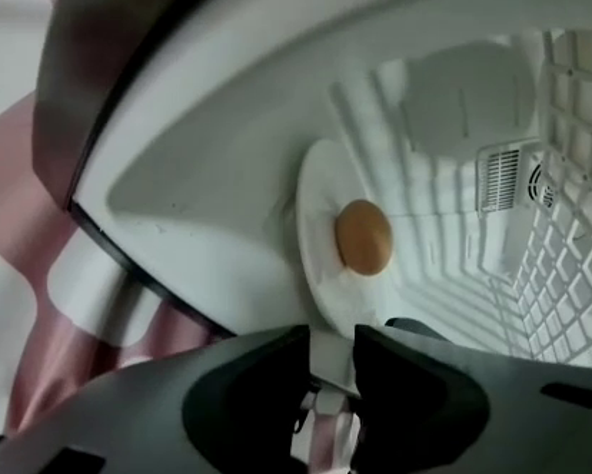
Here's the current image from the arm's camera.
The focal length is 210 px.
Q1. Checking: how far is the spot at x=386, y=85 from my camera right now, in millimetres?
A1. 157 mm

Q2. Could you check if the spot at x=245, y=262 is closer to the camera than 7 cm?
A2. no

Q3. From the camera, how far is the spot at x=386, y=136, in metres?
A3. 0.194 m

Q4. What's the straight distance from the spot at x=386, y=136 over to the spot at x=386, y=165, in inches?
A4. 1.3 in

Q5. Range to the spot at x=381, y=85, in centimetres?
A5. 15.9 cm

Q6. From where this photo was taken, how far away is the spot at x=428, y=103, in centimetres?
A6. 15.6 cm

